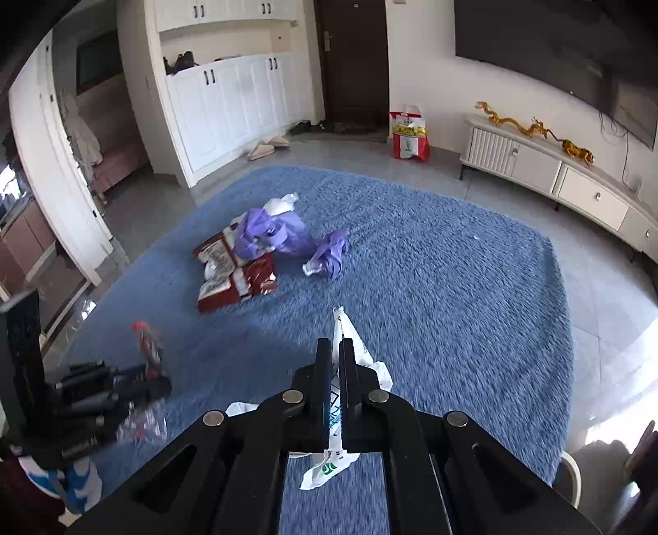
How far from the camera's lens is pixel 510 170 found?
3.680 ft

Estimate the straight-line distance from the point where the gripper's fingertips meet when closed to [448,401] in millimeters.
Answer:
113

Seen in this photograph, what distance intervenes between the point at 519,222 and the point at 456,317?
0.220m

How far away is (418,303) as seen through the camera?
23.5 cm

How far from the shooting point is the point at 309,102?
2.201 meters

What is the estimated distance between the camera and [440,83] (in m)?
1.188

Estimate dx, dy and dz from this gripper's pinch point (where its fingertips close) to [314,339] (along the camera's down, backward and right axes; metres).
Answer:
(0.015, -0.090, -0.019)

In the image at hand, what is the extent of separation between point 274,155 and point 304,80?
3.508 feet

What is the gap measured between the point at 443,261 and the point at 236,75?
226.2 cm

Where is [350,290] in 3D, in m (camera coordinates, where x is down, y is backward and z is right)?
(0.010, -0.252, 0.015)

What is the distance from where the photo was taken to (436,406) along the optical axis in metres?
0.168

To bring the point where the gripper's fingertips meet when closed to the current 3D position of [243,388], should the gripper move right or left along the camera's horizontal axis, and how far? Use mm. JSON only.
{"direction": "left", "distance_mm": 78}

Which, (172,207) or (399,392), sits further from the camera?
(172,207)

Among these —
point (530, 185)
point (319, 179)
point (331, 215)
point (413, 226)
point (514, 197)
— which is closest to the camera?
point (413, 226)

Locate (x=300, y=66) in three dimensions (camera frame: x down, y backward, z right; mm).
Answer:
(-2186, -1882, -357)

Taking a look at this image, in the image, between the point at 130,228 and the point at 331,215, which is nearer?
the point at 331,215

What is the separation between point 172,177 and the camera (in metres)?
1.776

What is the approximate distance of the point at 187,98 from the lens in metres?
1.251

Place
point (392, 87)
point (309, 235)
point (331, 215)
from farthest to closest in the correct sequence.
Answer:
point (392, 87)
point (331, 215)
point (309, 235)

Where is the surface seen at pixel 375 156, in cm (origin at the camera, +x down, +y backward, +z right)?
(-88.9, -164.9, 29.1)

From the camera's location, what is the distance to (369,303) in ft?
0.787

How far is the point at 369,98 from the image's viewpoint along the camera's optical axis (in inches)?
79.92

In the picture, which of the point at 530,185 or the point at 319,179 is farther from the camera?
the point at 530,185

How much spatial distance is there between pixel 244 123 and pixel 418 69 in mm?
1492

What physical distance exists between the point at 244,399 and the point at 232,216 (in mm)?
286

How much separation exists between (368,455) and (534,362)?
169mm

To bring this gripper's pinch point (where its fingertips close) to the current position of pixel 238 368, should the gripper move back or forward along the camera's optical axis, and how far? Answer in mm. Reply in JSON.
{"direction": "forward", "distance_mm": 75}
